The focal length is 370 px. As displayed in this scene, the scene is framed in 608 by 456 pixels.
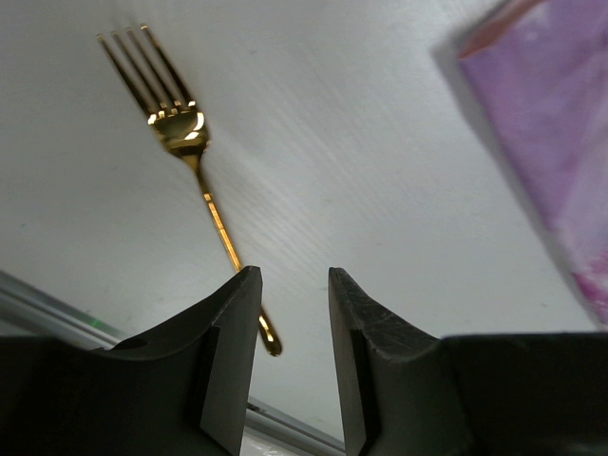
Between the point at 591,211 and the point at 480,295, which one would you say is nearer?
the point at 591,211

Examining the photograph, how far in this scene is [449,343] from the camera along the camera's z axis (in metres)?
0.034

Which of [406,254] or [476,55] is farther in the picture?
[406,254]

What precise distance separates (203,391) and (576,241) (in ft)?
0.726

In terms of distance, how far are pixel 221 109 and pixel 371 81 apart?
67mm

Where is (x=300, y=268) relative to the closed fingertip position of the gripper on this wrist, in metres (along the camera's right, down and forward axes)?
(0.002, 0.004, 0.070)

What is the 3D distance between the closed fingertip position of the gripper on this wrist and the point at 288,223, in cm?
5.6

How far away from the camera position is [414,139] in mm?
180

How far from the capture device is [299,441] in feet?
1.116

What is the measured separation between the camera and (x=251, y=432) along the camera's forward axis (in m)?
0.321

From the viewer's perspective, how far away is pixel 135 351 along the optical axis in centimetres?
6.5

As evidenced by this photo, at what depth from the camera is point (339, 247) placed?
214mm

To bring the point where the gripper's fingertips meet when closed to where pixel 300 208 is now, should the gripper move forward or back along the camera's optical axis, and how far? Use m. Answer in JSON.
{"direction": "forward", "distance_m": 0.047}

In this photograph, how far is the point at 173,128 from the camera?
16.4 cm

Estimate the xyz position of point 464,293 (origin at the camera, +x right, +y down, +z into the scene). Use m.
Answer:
(0.105, 0.040, 0.247)

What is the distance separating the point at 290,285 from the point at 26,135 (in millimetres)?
150

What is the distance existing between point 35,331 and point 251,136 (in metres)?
0.179

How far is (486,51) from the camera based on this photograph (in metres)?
0.146

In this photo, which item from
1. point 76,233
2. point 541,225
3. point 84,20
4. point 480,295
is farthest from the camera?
point 480,295

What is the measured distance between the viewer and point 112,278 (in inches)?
8.28

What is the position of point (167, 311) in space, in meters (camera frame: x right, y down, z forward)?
(-0.086, 0.048, 0.229)

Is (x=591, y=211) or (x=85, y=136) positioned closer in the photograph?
(x=85, y=136)

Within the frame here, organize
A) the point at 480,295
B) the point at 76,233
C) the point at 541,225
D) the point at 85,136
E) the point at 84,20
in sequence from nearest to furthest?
the point at 84,20 < the point at 85,136 < the point at 76,233 < the point at 541,225 < the point at 480,295

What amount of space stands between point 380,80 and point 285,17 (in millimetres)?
48

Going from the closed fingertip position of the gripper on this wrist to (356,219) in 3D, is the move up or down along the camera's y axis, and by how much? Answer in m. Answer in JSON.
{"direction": "up", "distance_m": 0.024}

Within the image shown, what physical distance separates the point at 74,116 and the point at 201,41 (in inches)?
2.54

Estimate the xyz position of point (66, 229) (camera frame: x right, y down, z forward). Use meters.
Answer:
(-0.124, -0.002, 0.189)
